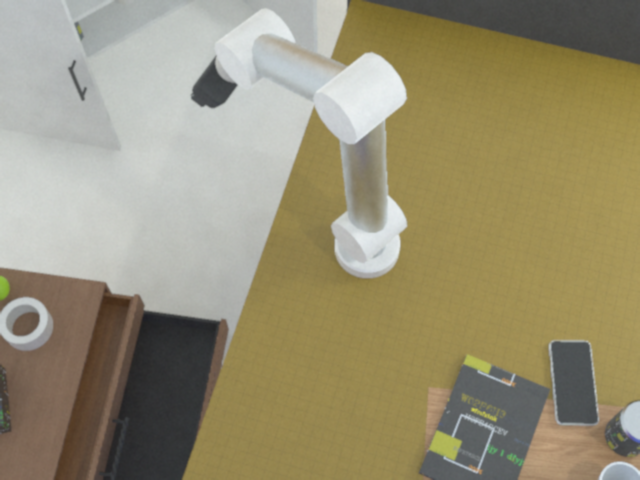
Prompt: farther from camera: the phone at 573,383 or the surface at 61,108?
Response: the surface at 61,108

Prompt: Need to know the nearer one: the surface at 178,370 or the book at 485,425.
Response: the book at 485,425

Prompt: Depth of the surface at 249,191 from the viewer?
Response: 281 cm

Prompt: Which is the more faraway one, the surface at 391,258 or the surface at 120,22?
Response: the surface at 120,22

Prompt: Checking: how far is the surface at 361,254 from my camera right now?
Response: 171 cm

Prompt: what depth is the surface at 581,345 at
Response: 174 cm

